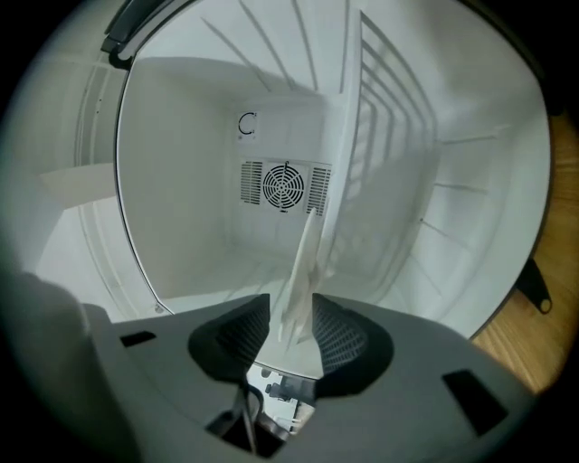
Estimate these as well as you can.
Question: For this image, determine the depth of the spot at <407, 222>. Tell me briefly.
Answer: The z-distance from the camera to the spot at <407, 222> is 20.5 centimeters.

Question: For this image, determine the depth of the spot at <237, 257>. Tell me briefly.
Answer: The z-distance from the camera to the spot at <237, 257> is 30.5 centimeters.

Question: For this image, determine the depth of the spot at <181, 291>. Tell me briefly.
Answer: The z-distance from the camera to the spot at <181, 291> is 19.3 centimeters.

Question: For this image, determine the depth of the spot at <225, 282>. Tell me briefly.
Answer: The z-distance from the camera to the spot at <225, 282> is 23.8 centimeters.

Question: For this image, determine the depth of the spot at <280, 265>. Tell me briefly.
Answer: The z-distance from the camera to the spot at <280, 265> is 30.5 centimeters.

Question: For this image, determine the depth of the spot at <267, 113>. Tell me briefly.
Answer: The z-distance from the camera to the spot at <267, 113> is 21.0 centimeters.

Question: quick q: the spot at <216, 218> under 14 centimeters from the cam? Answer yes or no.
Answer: no

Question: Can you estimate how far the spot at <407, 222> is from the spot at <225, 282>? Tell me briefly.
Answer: From the spot at <225, 282> to the spot at <407, 222> it is 35.7 centimeters.

